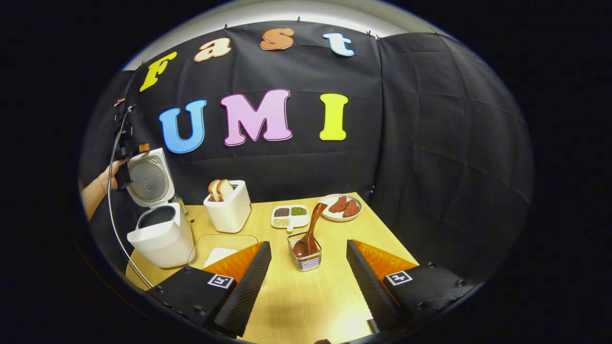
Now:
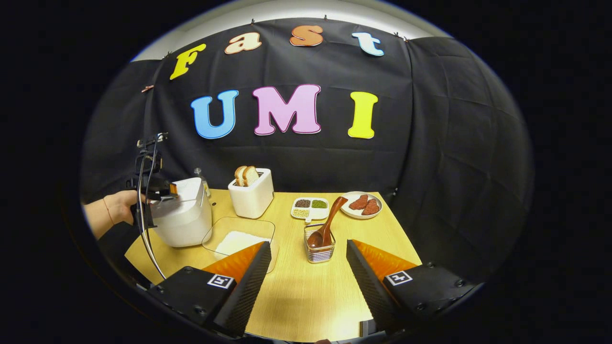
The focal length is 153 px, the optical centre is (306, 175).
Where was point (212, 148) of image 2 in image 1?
[183, 163]
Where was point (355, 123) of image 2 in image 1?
[326, 125]
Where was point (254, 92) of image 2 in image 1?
[222, 101]
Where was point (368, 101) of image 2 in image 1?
[338, 102]
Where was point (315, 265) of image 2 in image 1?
[305, 273]
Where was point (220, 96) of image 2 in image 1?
[187, 107]
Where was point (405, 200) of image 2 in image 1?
[384, 197]
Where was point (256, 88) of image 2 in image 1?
[224, 96]
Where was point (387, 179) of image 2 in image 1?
[363, 178]
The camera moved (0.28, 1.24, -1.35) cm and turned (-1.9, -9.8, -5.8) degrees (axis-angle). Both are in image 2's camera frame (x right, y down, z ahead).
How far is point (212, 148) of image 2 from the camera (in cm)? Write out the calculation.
Match in image 1: (183, 163)
Lens distortion: too large to triangulate
Depth: about 80.3 cm
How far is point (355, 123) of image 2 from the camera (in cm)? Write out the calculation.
Match in image 1: (326, 125)
Lens distortion: too large to triangulate
Depth: about 76.5 cm
